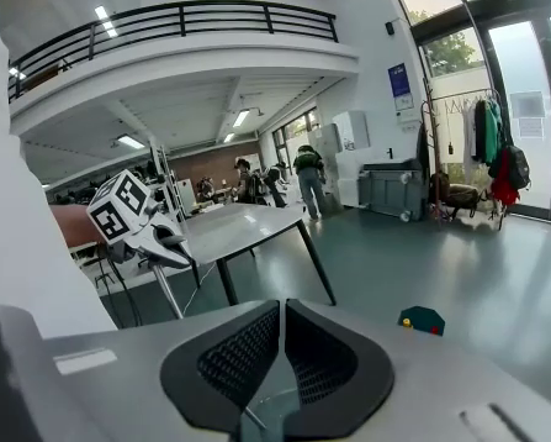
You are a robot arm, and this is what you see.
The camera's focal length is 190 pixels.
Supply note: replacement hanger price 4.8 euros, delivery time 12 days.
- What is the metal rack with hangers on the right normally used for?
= It is normally used for hanging up clothes such as coats and jackets.
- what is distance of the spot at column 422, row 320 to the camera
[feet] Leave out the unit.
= 2.3
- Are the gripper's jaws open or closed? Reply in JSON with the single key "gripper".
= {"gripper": "closed"}
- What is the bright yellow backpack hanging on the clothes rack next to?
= The backpack on the clothes rack is black, not yellow, and it hangs next to a red garment.
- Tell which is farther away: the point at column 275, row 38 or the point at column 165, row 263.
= point at column 275, row 38
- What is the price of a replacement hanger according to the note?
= The replacement hanger costs 4.8 euros.
